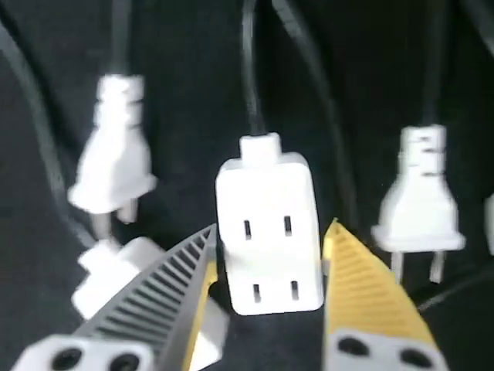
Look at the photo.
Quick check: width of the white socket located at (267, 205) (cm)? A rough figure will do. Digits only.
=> 3
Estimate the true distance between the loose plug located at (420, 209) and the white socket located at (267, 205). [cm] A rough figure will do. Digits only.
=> 5
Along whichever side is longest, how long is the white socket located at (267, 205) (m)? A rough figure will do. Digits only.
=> 0.06
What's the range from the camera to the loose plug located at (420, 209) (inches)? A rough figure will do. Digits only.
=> 4
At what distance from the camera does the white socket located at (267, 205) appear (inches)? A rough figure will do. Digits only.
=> 4
